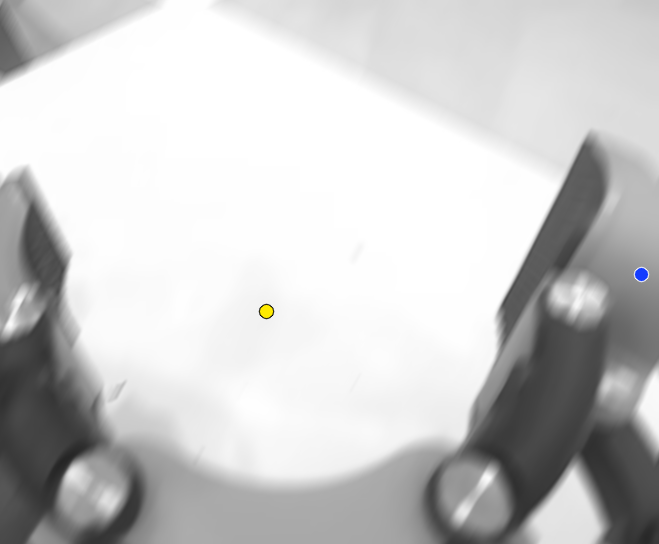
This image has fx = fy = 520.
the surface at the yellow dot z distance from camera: 413 millimeters.
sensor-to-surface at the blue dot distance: 84 millimeters.
